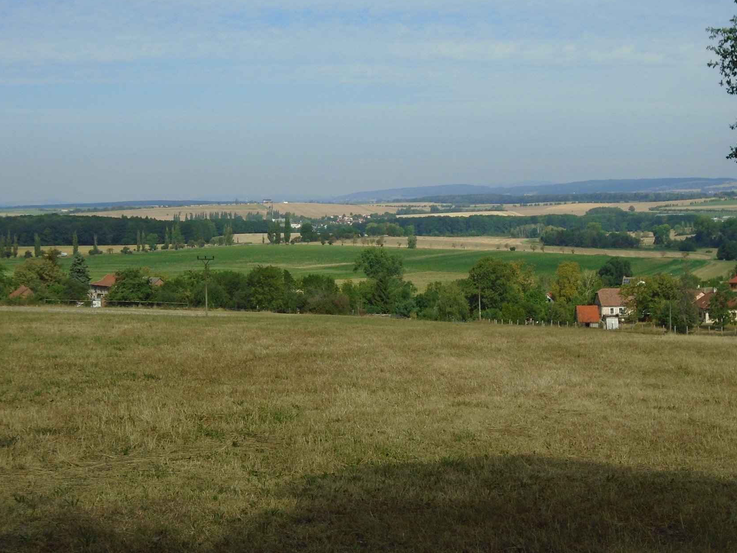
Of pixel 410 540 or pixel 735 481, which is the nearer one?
pixel 410 540

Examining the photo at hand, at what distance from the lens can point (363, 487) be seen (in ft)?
30.8

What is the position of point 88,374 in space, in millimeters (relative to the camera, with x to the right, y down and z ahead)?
(-6524, 2289, 18935)

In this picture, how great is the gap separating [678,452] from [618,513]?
3492 millimetres

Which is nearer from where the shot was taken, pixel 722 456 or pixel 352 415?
pixel 722 456

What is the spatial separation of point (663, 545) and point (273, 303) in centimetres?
6470

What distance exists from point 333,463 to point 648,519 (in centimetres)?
421

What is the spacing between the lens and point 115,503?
343 inches

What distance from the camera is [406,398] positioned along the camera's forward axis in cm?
1600

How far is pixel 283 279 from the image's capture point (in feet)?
249

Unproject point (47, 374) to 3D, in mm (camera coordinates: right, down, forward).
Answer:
(-7336, 2254, 18593)

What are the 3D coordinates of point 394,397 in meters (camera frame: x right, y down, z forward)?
(0.52, 2.43, 16.01)

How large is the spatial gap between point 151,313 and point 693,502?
39.0m

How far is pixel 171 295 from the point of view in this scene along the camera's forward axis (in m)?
67.4

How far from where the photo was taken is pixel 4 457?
1086cm

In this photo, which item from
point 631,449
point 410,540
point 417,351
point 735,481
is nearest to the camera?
point 410,540

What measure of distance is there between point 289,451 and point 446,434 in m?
2.58

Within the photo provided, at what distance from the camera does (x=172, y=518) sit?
26.9 feet

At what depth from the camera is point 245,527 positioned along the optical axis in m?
7.94

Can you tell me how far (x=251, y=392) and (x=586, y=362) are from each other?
10.2 m

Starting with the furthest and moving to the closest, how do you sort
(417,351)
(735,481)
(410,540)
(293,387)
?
1. (417,351)
2. (293,387)
3. (735,481)
4. (410,540)

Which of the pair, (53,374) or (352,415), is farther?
(53,374)

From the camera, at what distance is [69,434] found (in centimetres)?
1247
